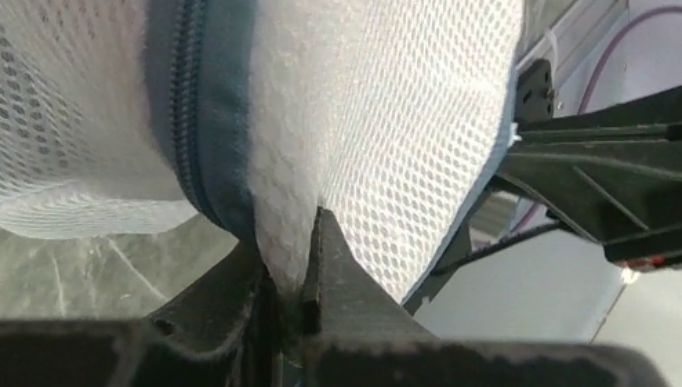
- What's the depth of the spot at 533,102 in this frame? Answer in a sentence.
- From the lens, the spot at 533,102 is about 533 mm away.
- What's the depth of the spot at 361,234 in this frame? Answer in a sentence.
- From the lens, the spot at 361,234 is about 170 mm away.
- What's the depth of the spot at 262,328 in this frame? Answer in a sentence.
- From the lens, the spot at 262,328 is about 77 mm away.
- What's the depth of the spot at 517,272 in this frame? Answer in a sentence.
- From the lens, the spot at 517,272 is about 637 mm away.
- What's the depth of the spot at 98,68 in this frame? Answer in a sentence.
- From the lens, the spot at 98,68 is about 117 mm away.
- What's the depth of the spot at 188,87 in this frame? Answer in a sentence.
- From the lens, the spot at 188,87 is about 105 mm away.
